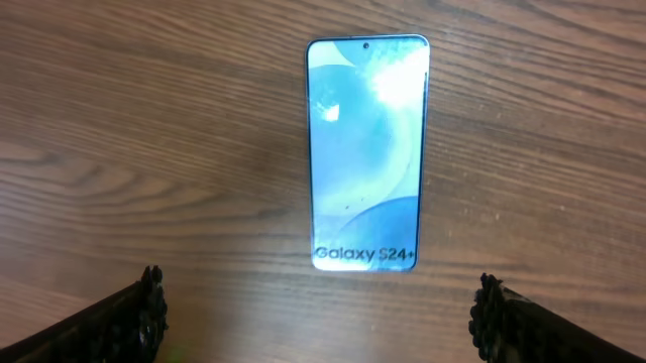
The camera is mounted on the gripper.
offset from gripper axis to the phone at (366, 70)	27mm right, then 46mm up
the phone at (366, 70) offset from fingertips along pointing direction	139mm
